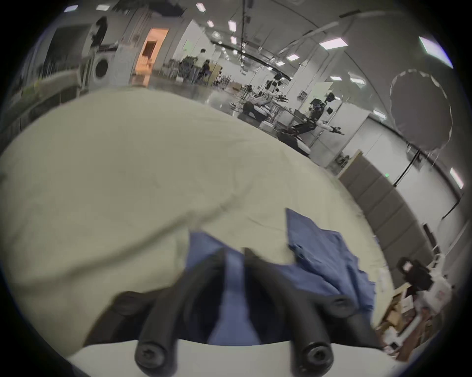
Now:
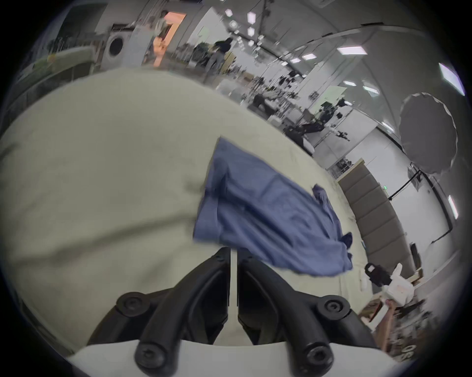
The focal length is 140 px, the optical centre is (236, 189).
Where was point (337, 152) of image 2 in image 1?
[333, 148]
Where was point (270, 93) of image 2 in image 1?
[258, 99]
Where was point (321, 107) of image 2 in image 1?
[311, 105]
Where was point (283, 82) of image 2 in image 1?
[270, 86]
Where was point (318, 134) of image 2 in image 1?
[312, 133]
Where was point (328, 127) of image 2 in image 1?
[320, 124]
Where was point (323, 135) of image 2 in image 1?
[317, 133]
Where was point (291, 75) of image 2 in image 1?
[276, 78]
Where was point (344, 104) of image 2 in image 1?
[332, 99]
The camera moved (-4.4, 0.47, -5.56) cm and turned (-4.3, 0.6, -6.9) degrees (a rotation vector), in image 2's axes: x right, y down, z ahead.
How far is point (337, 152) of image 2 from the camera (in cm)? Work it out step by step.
In image 1: (333, 148)
Lens distortion: too large to triangulate
Depth ≈ 247.1 cm
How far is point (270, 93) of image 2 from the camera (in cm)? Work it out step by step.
In image 1: (258, 99)
Lens distortion: too large to triangulate
Depth ≈ 325.2 cm
